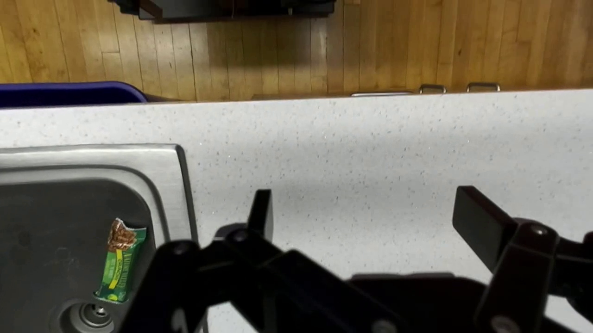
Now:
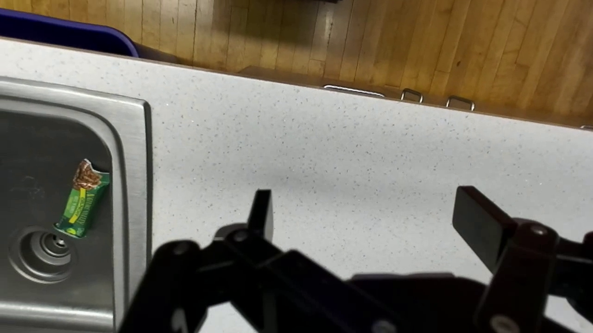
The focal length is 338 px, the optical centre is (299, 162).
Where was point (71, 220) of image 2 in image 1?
[111, 285]
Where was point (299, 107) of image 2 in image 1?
[338, 120]
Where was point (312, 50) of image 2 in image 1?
[311, 67]
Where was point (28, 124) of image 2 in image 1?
[54, 192]
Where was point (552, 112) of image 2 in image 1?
[564, 83]
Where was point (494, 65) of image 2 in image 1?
[495, 47]
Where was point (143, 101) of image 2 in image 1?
[175, 145]
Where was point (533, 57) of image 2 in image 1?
[533, 32]
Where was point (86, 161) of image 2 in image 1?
[118, 220]
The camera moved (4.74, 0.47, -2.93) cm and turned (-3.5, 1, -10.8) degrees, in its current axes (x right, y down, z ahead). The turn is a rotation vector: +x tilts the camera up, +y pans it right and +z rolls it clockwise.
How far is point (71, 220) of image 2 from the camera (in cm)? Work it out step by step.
Match in image 1: (111, 285)
Lens distortion: small
With the camera's turn undone = (111, 285) rotated by (3.5, -1, 10.8) degrees = (89, 226)
Disparity in x = 89 - 71 = 18 px
Pixels from centre = 89 - 299 = -210 px
Depth = (focal length * move right - pixels from centre * move ahead) / disparity = (338 * 4.74 - (-210) * (-2.93)) / 18 = (1602.12 - 615.3) / 18 = 986.82 / 18 = 54.8 cm
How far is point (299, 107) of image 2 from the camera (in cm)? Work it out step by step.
Match in image 1: (338, 120)
Lens distortion: small
With the camera's turn undone = (338, 120) rotated by (3.5, -1, 10.8) degrees = (342, 107)
Disparity in x = 342 - 299 = 43 px
Pixels from centre = 342 - 299 = 43 px
Depth = (focal length * move right - pixels from centre * move ahead) / disparity = (338 * 4.74 - 43 * (-2.93)) / 43 = (1602.12 - (-125.99)) / 43 = 1728.11 / 43 = 40.2 cm
